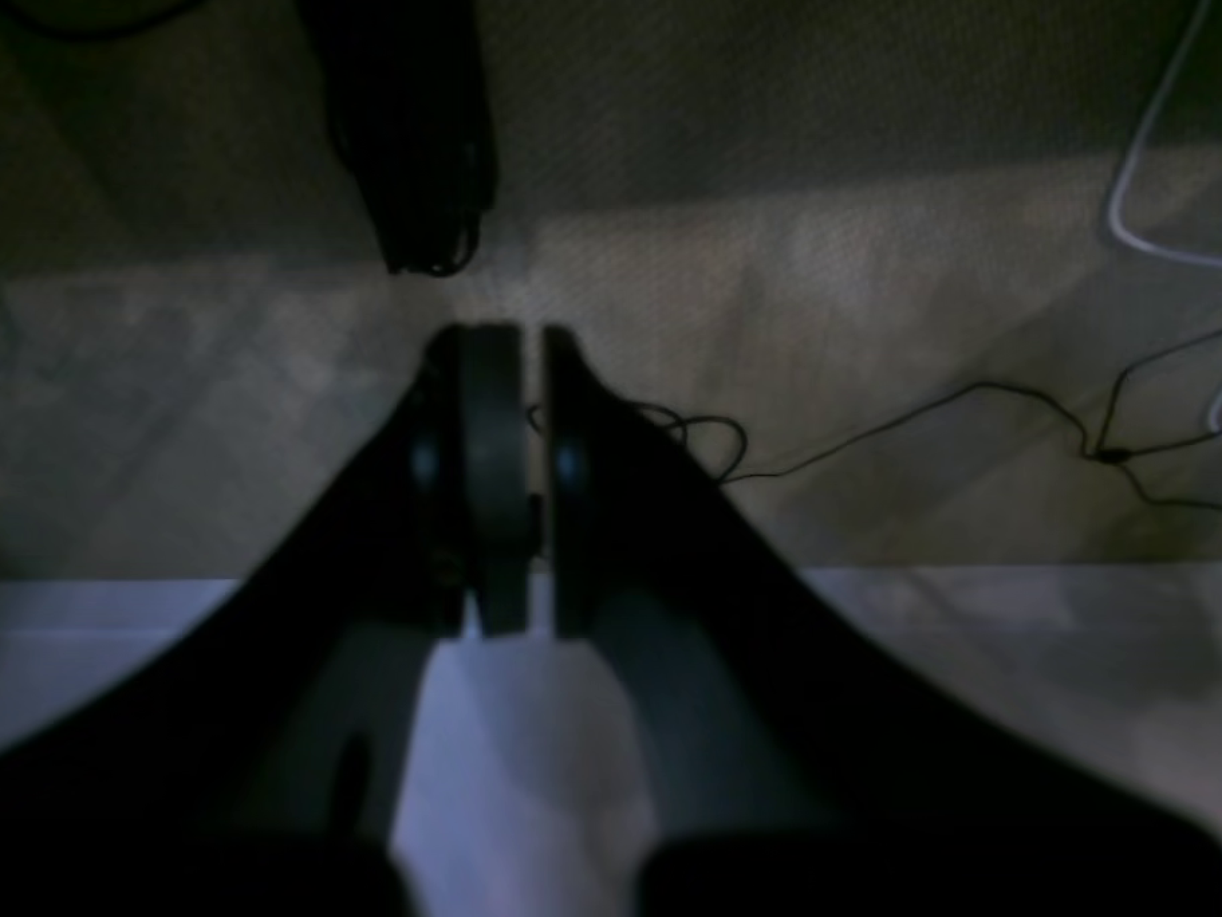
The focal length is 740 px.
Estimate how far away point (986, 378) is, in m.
0.819
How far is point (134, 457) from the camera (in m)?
0.944
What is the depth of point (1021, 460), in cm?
91.6
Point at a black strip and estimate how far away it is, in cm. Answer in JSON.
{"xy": [410, 113], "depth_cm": 54.7}
